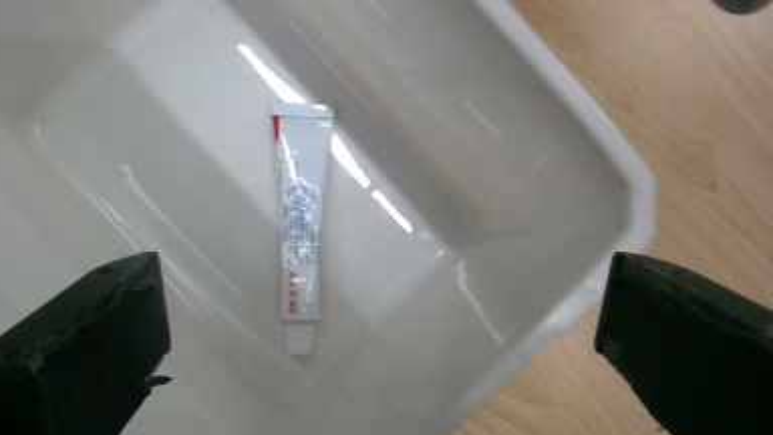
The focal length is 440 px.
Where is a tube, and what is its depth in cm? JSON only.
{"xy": [298, 222], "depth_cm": 24.3}
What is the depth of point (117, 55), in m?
0.243
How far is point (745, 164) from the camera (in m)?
0.261
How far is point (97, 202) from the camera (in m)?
0.242
